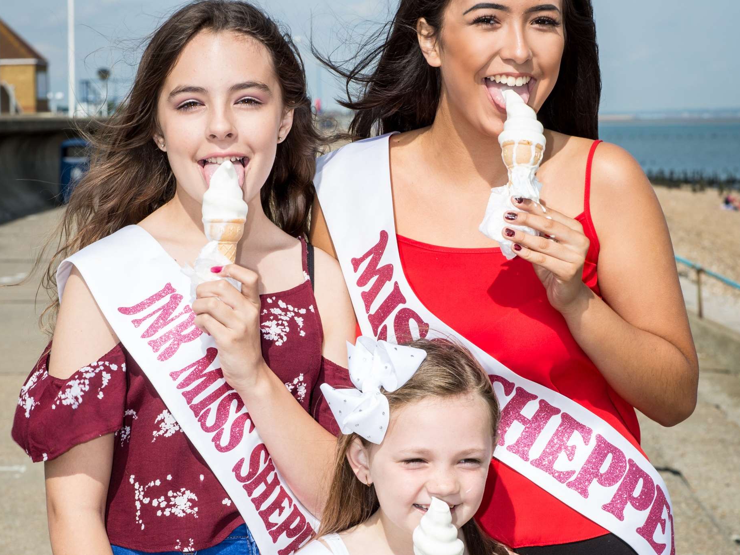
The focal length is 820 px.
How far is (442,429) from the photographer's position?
7.00ft

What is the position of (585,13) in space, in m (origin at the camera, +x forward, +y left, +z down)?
(2.69, -0.71, -0.87)

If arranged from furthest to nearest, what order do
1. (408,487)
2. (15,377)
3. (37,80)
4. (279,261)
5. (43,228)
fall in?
(37,80)
(43,228)
(15,377)
(279,261)
(408,487)

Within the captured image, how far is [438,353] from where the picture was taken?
231cm

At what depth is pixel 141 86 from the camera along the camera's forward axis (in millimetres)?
2471

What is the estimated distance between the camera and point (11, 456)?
5.42m

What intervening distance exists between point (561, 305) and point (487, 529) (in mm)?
684

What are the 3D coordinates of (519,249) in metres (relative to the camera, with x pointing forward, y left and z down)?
(2.12, -0.39, -0.07)

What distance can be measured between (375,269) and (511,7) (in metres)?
0.87

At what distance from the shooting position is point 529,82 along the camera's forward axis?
7.70 ft

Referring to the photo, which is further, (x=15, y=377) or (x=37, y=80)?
(x=37, y=80)

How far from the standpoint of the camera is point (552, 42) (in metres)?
2.32

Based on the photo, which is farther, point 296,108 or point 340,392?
point 296,108

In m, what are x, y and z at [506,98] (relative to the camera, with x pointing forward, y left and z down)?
(2.32, -0.39, -0.51)

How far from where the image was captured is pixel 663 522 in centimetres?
240

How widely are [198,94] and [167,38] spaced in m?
0.23

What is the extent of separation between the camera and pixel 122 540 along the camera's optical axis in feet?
7.20

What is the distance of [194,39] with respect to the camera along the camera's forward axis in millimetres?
2352

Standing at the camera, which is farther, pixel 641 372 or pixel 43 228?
pixel 43 228

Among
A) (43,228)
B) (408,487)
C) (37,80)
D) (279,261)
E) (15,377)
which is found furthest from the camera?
(37,80)

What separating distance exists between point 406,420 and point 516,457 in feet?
1.37

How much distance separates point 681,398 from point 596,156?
0.75 m

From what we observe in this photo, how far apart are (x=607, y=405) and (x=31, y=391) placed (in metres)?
1.63
